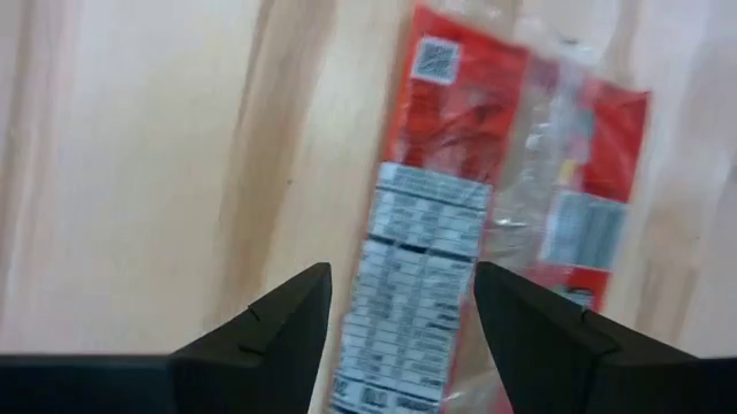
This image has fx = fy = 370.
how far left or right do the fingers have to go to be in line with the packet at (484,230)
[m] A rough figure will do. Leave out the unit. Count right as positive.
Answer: 0.03
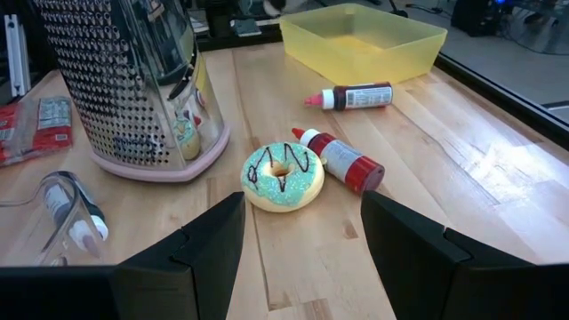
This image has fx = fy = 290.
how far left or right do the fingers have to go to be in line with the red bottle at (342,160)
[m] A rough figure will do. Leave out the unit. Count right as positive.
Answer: 0.05
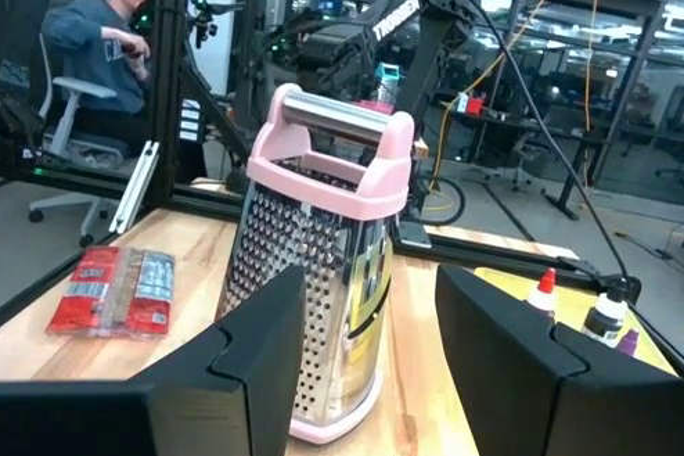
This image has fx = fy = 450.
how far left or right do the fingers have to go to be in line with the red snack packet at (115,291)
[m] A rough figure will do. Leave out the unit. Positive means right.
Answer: -0.24
